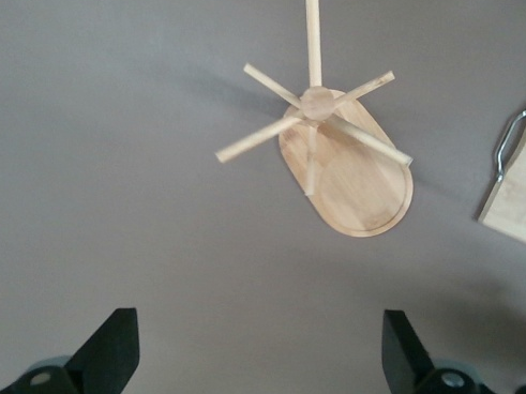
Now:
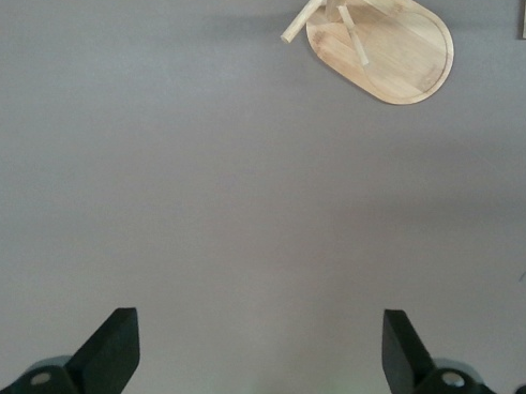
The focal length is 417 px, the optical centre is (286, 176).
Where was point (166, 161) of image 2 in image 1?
[92, 182]
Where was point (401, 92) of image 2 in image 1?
[344, 221]
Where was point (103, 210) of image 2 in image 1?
[7, 201]
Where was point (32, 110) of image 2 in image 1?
out of view
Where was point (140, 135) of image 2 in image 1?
[78, 147]
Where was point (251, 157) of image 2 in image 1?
[176, 217]
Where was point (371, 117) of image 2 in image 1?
[307, 230]
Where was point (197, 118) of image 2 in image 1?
[141, 156]
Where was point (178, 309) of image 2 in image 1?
[38, 332]
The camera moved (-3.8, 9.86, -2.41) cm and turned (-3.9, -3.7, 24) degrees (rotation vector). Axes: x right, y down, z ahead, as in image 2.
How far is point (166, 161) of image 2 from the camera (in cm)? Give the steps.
In image 1: (92, 182)
Lens distortion: small
Corrected for the turn = (92, 182) rotated by (3.9, 3.7, -24) degrees = (137, 225)
Disparity in y = 225 - 161 = 64 px
Pixels from centre = 225 - 176 = 49 px
Depth = (focal length · move down - pixels from centre · move ahead) / disparity = (417 · 9.86 - 49 · (-2.41)) / 64 = (4111.62 - (-118.09)) / 64 = 4229.71 / 64 = 66.1 cm
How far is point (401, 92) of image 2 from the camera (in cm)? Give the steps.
In image 1: (344, 221)
Lens distortion: small
Corrected for the turn = (344, 221) rotated by (3.9, 3.7, -24) degrees = (378, 160)
Disparity in y = 160 - 92 = 68 px
Pixels from centre = 160 - 176 = -16 px
Depth = (focal length · move down - pixels from centre · move ahead) / disparity = (417 · 9.86 - (-16) · (-2.41)) / 68 = (4111.62 - 38.56) / 68 = 4073.06 / 68 = 59.9 cm
